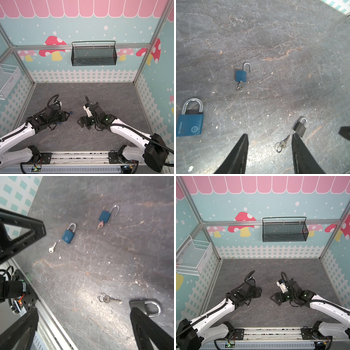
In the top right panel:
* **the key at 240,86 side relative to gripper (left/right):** Left.
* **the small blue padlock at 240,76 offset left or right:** Left by 6.6 cm.
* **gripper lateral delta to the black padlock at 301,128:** Right by 9.4 cm.
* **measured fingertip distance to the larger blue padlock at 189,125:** 16.5 cm.
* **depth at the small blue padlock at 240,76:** 23.5 cm.
